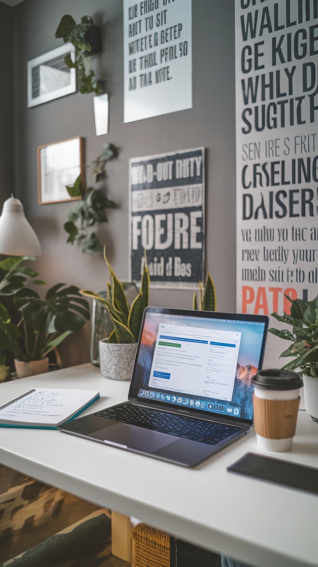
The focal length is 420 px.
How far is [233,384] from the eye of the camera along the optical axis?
3.37 ft

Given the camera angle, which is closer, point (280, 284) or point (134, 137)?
point (280, 284)

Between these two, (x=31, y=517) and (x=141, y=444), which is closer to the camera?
(x=141, y=444)

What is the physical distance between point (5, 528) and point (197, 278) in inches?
49.3

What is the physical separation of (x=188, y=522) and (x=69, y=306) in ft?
3.93

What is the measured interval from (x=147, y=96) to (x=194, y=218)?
1.79 feet

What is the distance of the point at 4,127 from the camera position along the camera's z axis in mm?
2236

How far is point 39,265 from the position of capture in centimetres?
219

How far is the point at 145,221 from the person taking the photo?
1.68m

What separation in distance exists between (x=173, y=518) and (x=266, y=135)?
1135 mm

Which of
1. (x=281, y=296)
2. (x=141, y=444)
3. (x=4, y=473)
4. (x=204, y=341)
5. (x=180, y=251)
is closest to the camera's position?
(x=141, y=444)

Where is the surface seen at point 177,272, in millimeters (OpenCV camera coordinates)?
(72, -42, 1598)

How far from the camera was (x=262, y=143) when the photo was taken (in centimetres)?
135

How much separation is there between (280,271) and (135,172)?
75cm

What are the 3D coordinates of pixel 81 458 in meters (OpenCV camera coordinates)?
(-0.15, 0.34, 0.82)

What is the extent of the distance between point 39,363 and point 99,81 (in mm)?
1247

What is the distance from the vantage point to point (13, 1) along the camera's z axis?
220 centimetres

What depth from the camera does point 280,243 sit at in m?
1.32

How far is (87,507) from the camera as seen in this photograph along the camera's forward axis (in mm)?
1819

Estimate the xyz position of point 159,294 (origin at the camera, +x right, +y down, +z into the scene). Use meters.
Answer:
(0.00, 0.05, 1.66)

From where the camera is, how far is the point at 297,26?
1255 millimetres

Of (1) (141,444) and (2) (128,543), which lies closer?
(1) (141,444)

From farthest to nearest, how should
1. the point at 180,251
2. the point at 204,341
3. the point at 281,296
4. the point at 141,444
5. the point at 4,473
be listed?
the point at 4,473 > the point at 180,251 > the point at 281,296 > the point at 204,341 > the point at 141,444
